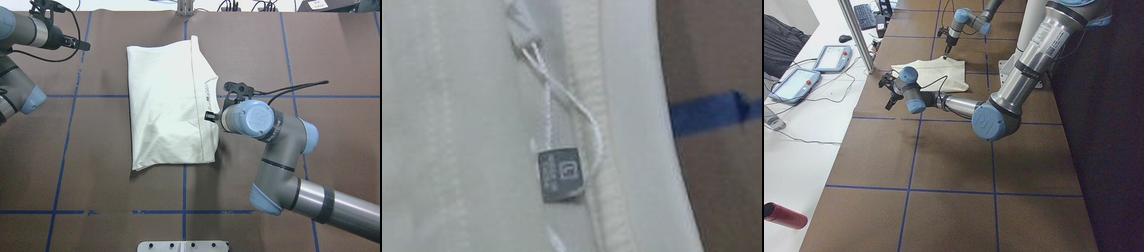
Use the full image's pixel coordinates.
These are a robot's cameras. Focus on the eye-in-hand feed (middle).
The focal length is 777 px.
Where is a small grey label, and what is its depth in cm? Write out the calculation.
Position in the image: (557, 177)
Endpoints: (560, 148), (560, 202)
Span in pixels = 202 − 148 = 54 px
True span ≈ 1.4 cm
Distance from the camera = focal length × true span / span in pixels = 777 × 1.4 / 54 = 20.1 cm
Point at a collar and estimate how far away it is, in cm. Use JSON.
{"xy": [623, 227], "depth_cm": 19.4}
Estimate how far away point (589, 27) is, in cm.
21.8
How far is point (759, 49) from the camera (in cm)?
21.7
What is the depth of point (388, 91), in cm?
21.8
